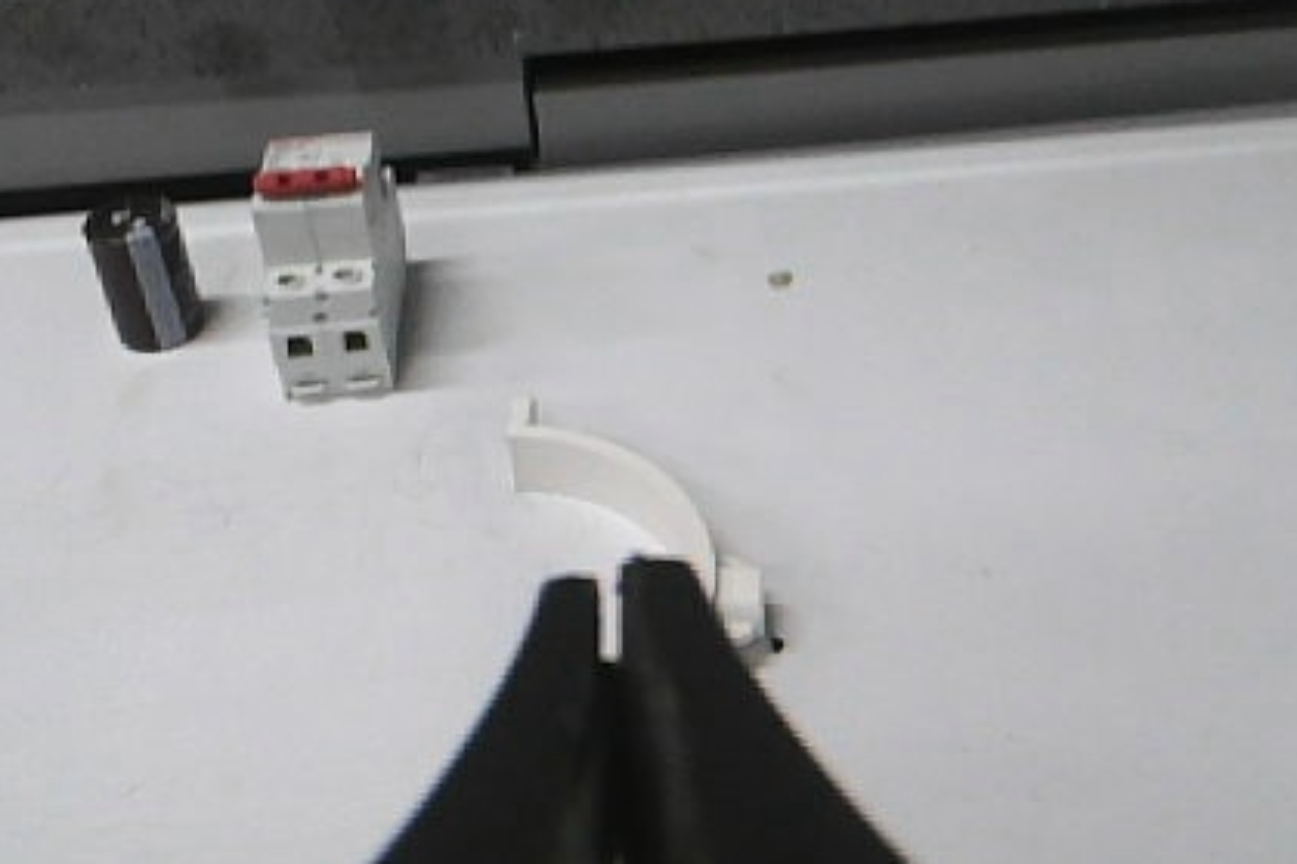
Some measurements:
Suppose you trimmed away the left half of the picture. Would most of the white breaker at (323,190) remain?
No

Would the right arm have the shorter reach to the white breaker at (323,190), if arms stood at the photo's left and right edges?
No

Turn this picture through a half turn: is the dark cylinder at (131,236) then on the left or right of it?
Right

